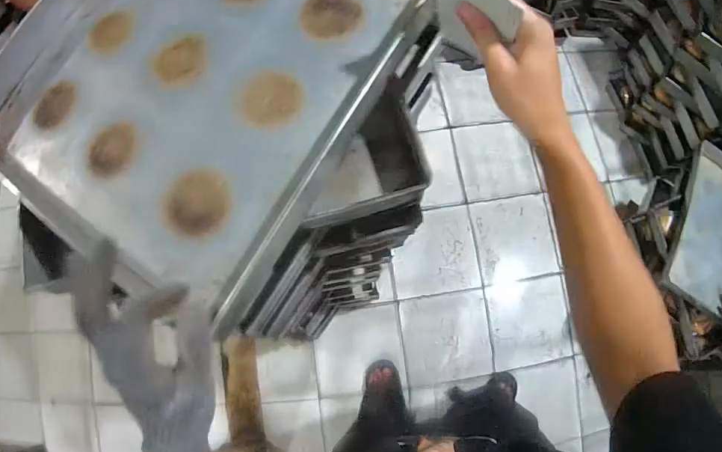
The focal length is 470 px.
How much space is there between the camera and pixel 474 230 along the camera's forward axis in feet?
5.177

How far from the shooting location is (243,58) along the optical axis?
18.09 inches

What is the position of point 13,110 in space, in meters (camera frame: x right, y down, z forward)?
(-0.433, -0.145, 0.453)

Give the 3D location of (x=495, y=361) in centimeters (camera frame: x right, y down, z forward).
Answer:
(46.1, 45.6, 149.0)

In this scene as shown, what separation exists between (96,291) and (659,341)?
468 mm

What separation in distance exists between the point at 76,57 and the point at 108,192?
21.0 centimetres

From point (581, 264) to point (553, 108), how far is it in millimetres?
134

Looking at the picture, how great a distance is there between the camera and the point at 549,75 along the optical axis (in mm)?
355

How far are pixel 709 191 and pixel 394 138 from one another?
1091 millimetres

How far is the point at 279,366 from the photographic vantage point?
59.45 inches

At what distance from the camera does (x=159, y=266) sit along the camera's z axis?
399 mm

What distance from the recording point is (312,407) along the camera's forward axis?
149.2 centimetres

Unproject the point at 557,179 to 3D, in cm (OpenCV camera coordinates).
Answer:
(16.9, -3.9, 37.5)

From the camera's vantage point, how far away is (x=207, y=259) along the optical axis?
1.310 ft

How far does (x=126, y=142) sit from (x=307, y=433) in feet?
4.335

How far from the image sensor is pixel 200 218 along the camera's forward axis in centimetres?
40.7

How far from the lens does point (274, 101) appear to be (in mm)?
439
